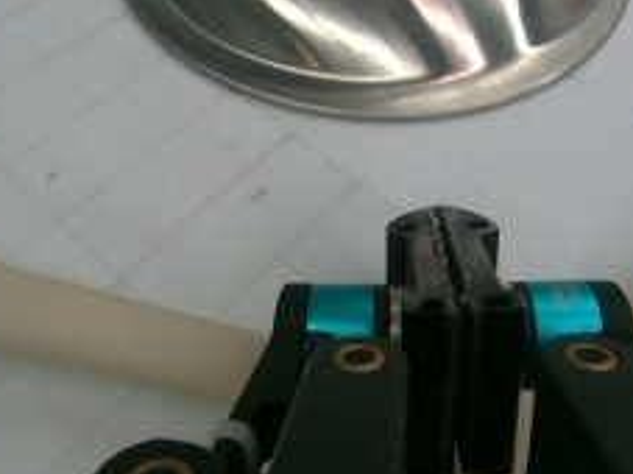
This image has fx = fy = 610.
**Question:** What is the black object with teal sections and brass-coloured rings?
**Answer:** A robot gripper.

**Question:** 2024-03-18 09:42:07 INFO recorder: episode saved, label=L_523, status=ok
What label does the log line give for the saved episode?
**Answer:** L_523

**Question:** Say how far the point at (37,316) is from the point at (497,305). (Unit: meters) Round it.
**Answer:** 0.08

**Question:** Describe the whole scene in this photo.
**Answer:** A black robot gripper with bright teal parts reaches in from the bottom of the view over a pale surface marked with faint lines. A shiny, rounded metal object is partly visible at the top, and a beige strip or bar runs behind the gripper on the left.

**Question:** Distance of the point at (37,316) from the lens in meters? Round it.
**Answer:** 0.11

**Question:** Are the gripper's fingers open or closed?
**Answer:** Closed, or very nearly so.

